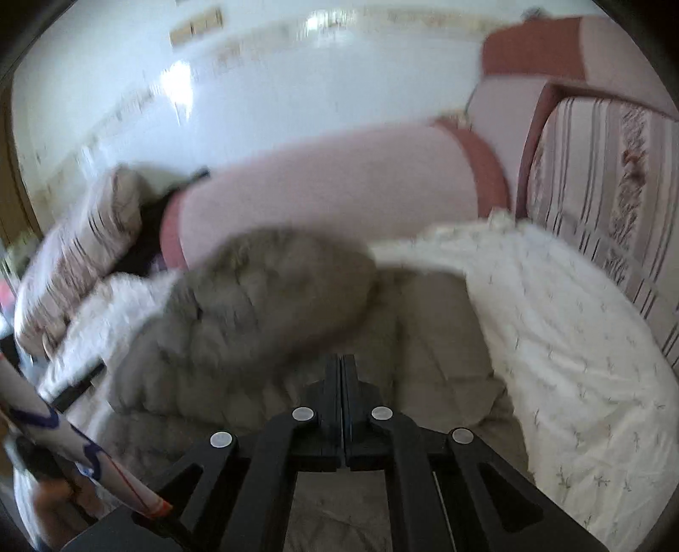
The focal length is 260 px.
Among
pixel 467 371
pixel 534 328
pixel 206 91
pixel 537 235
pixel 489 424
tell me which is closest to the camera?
pixel 489 424

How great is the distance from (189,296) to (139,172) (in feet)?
2.286

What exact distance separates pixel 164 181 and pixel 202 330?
27.60 inches

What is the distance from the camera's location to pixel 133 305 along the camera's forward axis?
1.597 feet

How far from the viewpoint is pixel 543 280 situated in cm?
31.5

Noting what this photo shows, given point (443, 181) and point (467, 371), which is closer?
point (467, 371)

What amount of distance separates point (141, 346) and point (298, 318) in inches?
9.55

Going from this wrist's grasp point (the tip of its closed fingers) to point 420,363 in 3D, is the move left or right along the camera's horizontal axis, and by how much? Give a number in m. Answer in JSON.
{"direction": "right", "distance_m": 0.073}

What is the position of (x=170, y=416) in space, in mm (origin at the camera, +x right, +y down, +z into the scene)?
(-173, 129, 211)

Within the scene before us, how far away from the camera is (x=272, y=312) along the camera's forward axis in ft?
0.825

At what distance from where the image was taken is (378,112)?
1.980ft

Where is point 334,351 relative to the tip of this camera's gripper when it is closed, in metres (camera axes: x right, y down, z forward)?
(-0.003, 0.015, 0.099)

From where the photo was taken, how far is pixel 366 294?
0.875 feet

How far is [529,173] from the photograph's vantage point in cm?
41.1

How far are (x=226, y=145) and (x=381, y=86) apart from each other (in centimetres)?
47.9

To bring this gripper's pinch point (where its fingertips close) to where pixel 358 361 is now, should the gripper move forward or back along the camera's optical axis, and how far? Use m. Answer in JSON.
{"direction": "forward", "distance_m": 0.085}

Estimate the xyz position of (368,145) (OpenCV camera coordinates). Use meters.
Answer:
(0.069, -0.312, 0.483)

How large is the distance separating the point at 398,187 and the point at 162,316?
469 mm

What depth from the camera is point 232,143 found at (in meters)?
0.632

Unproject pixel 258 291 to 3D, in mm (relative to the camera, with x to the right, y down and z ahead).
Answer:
(-81, -2, 266)

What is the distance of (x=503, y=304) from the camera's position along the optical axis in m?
0.302

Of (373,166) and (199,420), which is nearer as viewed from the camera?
(199,420)

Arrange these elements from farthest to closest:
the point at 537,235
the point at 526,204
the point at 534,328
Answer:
1. the point at 526,204
2. the point at 537,235
3. the point at 534,328

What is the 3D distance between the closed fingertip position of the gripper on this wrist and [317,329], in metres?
0.112

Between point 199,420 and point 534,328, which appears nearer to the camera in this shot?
point 199,420

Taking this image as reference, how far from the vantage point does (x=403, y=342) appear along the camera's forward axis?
233 millimetres

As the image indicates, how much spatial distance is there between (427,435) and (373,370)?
13.9cm
